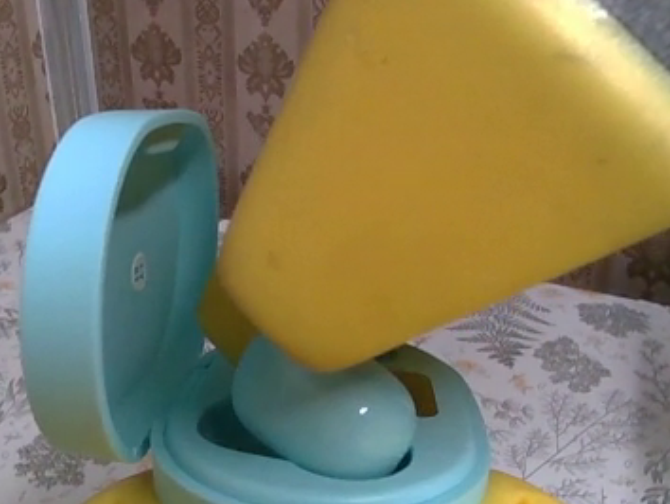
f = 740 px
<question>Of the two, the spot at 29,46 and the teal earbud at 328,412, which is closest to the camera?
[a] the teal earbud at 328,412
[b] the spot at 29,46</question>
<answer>a</answer>
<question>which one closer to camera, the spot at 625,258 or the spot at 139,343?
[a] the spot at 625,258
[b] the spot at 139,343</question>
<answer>b</answer>
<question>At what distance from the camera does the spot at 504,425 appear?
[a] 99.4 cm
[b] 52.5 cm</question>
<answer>b</answer>
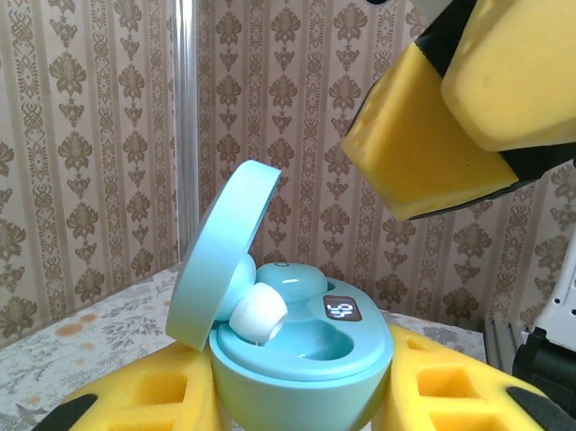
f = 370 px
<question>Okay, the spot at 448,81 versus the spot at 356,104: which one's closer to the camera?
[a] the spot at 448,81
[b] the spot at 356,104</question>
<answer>a</answer>
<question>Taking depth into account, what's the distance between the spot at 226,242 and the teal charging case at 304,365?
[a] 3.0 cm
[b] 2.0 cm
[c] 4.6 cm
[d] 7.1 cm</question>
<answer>a</answer>
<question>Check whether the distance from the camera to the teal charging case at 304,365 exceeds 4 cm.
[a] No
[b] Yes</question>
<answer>b</answer>
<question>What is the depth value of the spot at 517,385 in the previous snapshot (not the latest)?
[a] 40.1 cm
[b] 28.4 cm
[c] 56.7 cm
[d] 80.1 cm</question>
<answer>c</answer>
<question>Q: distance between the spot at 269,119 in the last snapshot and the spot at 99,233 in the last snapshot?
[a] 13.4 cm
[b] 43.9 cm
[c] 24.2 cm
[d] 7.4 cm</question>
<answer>b</answer>
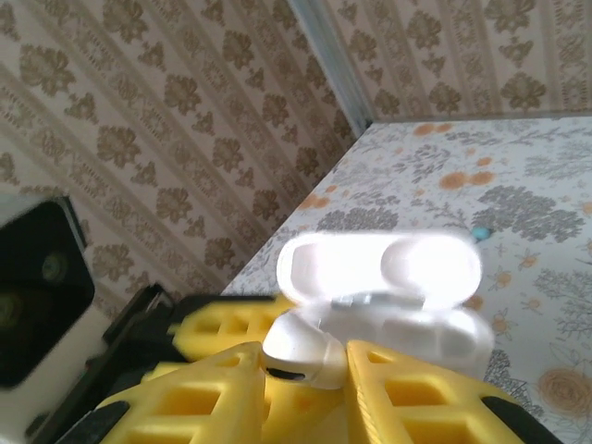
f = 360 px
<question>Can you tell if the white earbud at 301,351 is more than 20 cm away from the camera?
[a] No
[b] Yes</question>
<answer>a</answer>
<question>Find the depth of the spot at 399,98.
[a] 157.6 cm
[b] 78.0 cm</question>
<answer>b</answer>
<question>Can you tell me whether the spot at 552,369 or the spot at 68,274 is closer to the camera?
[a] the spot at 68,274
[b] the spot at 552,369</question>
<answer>a</answer>
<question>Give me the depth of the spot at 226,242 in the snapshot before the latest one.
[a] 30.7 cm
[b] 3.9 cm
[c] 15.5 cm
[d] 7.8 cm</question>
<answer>d</answer>
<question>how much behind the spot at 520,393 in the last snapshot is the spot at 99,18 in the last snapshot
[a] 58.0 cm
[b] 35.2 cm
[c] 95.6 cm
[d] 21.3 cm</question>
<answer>d</answer>
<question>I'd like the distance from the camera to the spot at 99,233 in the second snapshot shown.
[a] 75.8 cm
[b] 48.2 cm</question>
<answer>a</answer>
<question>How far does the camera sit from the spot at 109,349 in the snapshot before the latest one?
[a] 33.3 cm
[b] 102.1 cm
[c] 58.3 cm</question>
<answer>c</answer>
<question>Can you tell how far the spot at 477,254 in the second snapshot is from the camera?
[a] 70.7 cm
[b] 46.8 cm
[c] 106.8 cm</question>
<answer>a</answer>
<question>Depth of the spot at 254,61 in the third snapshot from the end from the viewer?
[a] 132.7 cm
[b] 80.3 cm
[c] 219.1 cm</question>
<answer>b</answer>
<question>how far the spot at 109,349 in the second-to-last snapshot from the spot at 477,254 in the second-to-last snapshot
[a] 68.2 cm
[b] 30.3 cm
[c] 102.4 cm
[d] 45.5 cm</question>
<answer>a</answer>
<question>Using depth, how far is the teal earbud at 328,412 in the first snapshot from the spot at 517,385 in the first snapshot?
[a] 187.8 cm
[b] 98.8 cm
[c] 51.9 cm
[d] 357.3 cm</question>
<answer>c</answer>
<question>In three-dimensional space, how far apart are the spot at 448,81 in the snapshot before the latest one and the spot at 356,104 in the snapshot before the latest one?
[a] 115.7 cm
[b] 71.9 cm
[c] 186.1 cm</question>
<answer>b</answer>
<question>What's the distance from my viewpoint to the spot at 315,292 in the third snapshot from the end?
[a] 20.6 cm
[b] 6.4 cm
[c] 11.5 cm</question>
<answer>b</answer>
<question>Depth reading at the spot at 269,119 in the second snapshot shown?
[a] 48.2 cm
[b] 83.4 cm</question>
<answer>b</answer>
